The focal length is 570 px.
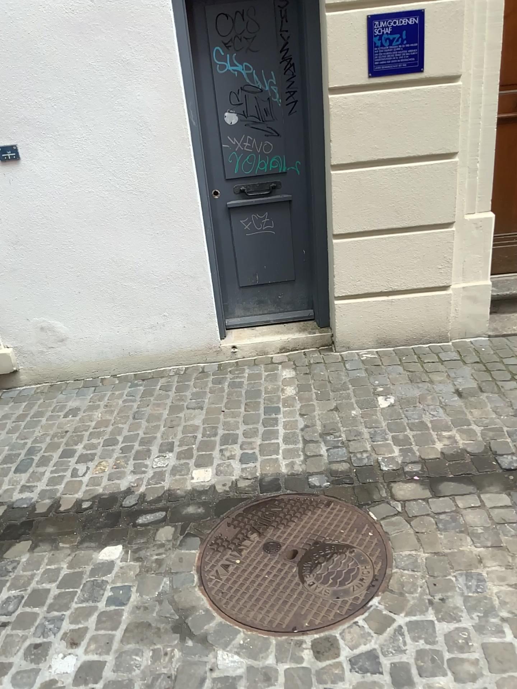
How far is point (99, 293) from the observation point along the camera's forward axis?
11.1 feet

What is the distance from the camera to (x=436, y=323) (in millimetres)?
3434

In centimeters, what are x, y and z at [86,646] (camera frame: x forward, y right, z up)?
(183, -55, -99)

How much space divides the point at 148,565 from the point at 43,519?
0.63 m

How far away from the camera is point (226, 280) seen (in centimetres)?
362

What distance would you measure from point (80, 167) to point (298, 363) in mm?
1656

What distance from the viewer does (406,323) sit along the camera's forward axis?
3426 millimetres

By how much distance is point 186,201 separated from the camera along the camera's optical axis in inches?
125

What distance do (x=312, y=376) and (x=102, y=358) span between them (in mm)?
1329

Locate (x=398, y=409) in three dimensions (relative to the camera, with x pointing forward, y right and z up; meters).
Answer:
(2.90, 0.72, -0.37)

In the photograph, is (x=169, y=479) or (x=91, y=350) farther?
(x=91, y=350)

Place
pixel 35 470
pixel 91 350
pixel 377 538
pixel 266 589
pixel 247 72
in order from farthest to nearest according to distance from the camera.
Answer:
pixel 91 350, pixel 247 72, pixel 35 470, pixel 377 538, pixel 266 589

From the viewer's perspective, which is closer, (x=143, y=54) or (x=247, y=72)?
(x=143, y=54)

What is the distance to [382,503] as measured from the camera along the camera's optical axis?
2.31 meters

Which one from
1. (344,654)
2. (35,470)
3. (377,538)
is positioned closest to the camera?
(344,654)

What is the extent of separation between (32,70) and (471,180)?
239 centimetres

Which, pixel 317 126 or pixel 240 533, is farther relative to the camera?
pixel 317 126

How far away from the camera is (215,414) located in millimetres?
3049

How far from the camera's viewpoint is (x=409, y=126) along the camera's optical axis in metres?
2.97

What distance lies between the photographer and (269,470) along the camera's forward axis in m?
2.60

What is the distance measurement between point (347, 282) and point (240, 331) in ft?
2.57

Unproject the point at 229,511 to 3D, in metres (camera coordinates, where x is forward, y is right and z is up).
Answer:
(2.39, -0.12, -0.73)

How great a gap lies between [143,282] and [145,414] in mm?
787
